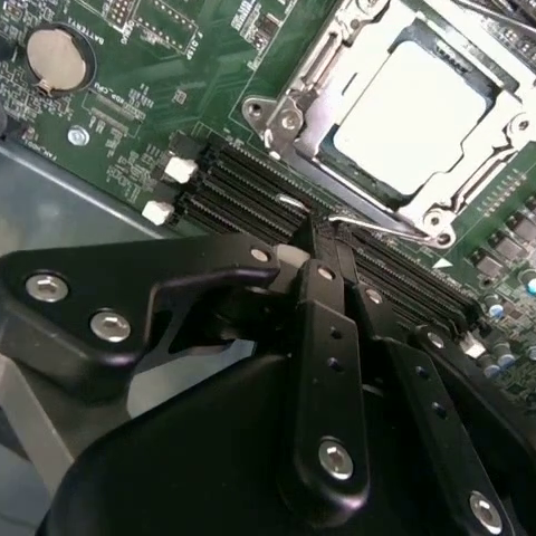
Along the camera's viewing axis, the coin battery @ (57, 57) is 150 mm out.
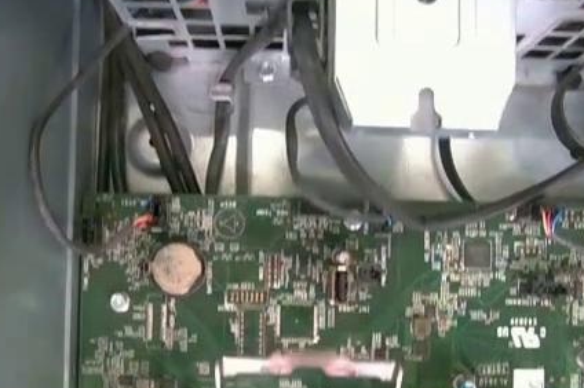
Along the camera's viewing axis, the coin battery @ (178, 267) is 217 mm out.
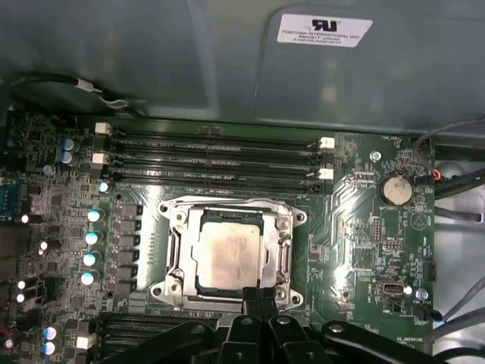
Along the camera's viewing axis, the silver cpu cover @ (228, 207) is 205 mm out.
